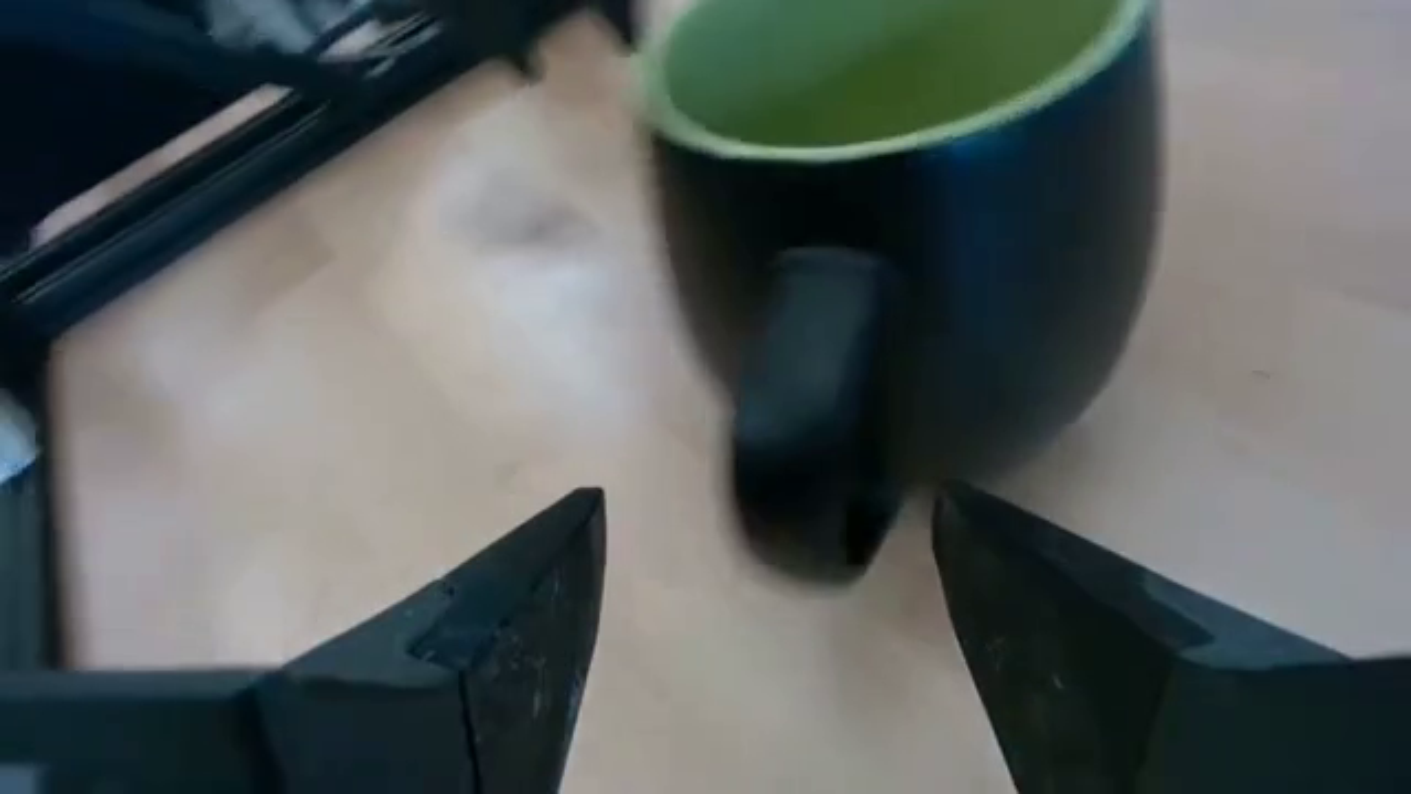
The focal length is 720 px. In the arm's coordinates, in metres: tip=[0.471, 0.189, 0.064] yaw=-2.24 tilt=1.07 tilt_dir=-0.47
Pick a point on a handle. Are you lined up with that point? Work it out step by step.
Handle: at (801, 387)
Spot straight below the gripper: (777, 520)
Offset right in the image ≈ 0.009 m
Offset up in the image ≈ 0.010 m
Image right, in the arm's axes = (cos(yaw), sin(yaw)) = (cos(-2.24), sin(-2.24)) = (-0.620, -0.784)
Image up, in the arm's axes = (-sin(yaw), cos(yaw)) = (0.784, -0.620)
Move = offset right × image right + offset up × image up = 0.009 × (-0.620, -0.784) + 0.010 × (0.784, -0.620) = (0.002, -0.013) m
Target = tip + move = (0.471, 0.189) + (0.002, -0.013) = (0.473, 0.176) m
Length of the move = √(0.002² + (-0.013)²) = 0.013 m
Lined up (within 0.02 m)? 0.013 < 0.02, so yes
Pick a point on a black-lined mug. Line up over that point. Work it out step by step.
Black-lined mug: at (977, 206)
Spot straight below the gripper: (777, 520)
Offset right in the image ≈ 0.038 m
Offset up in the image ≈ 0.037 m
Image right, in the arm's axes = (cos(yaw), sin(yaw)) = (cos(-2.24), sin(-2.24)) = (-0.620, -0.784)
Image up, in the arm's axes = (-sin(yaw), cos(yaw)) = (0.784, -0.620)
Move = offset right × image right + offset up × image up = 0.038 × (-0.620, -0.784) + 0.037 × (0.784, -0.620) = (0.005, -0.053) m
Target = tip + move = (0.471, 0.189) + (0.005, -0.053) = (0.476, 0.136) m
Length of the move = √(0.005² + (-0.053)²) = 0.053 m
Lined up before moving (within 0.02 m)? 0.053 ≥ 0.02, so no
